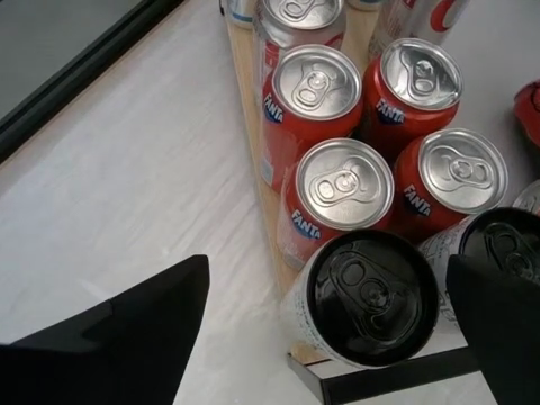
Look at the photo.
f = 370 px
Which side edge of the image is the wooden board @ (361, 18) not close to, right or left?
=> left
Measured horizontally, which side edge of the photo is a longer distance from the wooden board @ (361, 18): left or right?
=> left
Want the black-topped can @ (359, 307) farther from the image centre? Push it from which side, right or left?
=> left
